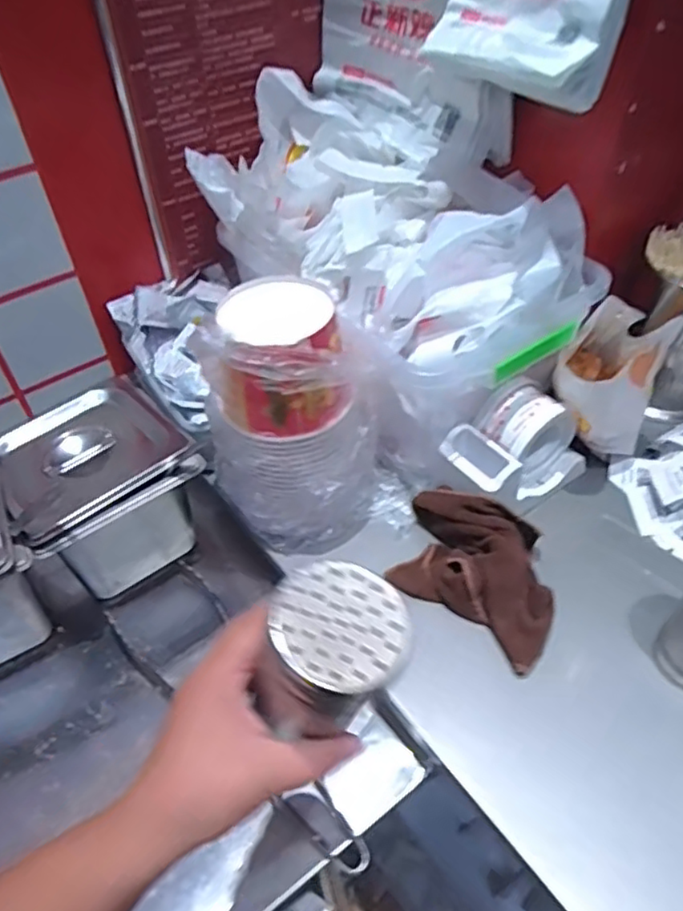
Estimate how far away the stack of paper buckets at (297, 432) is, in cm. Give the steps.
Endpoints: (270, 277), (314, 554)
Real size ≈ 26.3 cm
Size in the image = √((314 − 270)² + (554 − 277)²) = 280 px
Focal length ≈ 640 px
Distance from the camera = focal length × real size / size in the image = 640 × 26.3 / 280 = 60.1 cm
